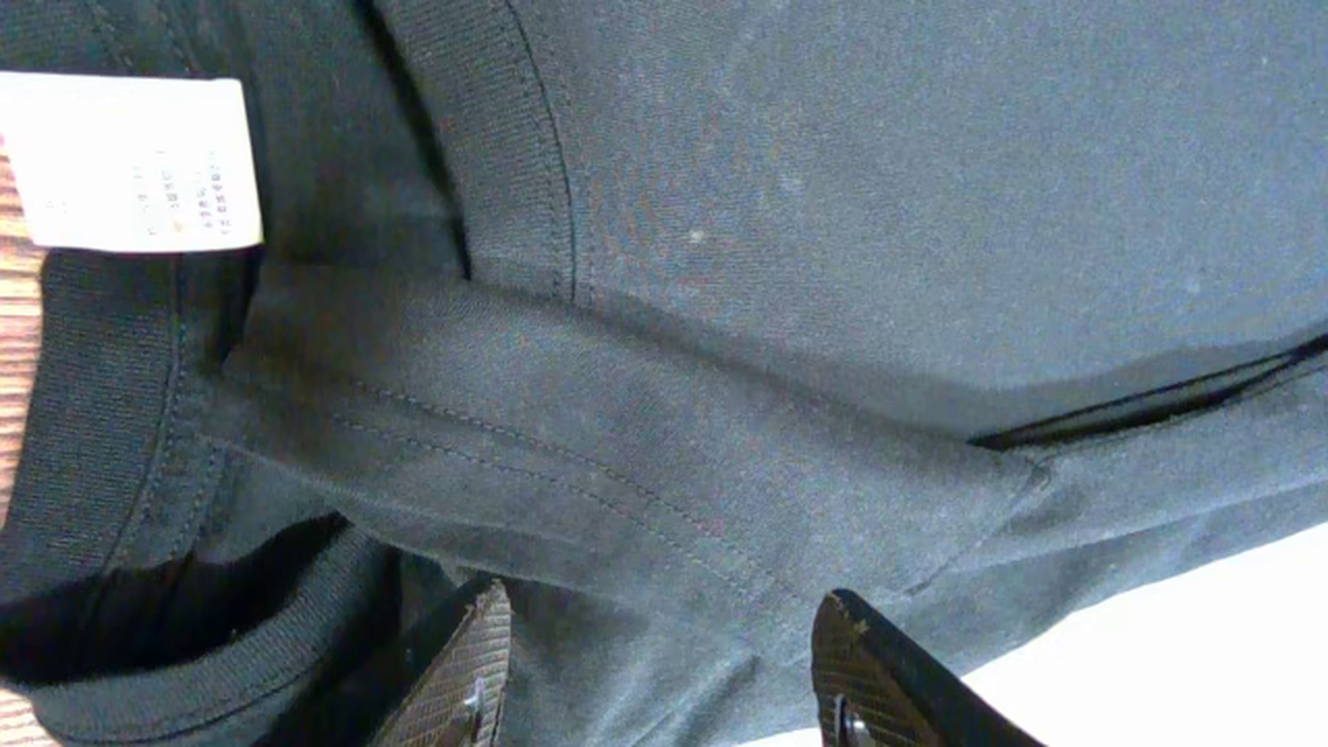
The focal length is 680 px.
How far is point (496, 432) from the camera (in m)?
0.126
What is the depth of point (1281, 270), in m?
0.208
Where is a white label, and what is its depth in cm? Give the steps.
Position in the image: (131, 158)
Opposite edges: (130, 79), (130, 252)
Size in the image = 252 - 79 = 173 px
Physical size: about 2.7 cm
Distance from the camera = focal length * physical size / size in the image = 680 * 2.7 / 173 = 10.6 cm
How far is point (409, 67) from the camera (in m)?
0.113
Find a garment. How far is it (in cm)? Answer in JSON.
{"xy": [675, 297], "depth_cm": 14.4}
